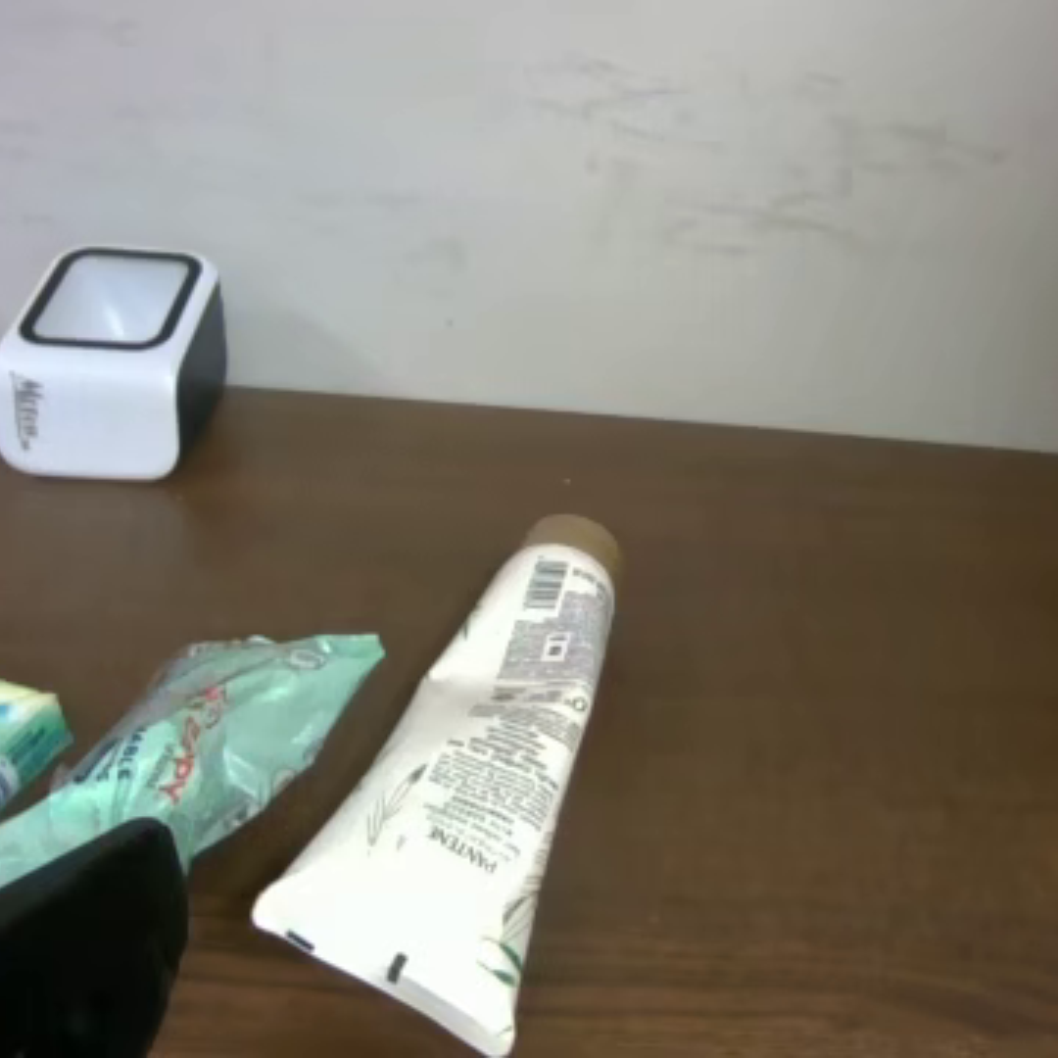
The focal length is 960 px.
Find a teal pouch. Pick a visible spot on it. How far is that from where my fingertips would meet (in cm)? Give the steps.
Where the fingertips would meet: pixel (653, 875), depth ≈ 9.5 cm
Teal pouch: pixel (216, 739), depth ≈ 28.5 cm
Ahead = object depth - fingertip depth = 28.5 - 9.5 = 19.0 cm
Right of the fingertips ≈ -13.2 cm
Down from the fingertips ≈ 2.9 cm
Straight-line distance = √(ahead² + right² + down²) = √(19.0² + (-13.2)² + 2.9²) = 23.3 cm
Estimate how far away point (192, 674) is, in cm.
30.8
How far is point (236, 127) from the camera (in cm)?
54.9
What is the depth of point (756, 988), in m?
0.274
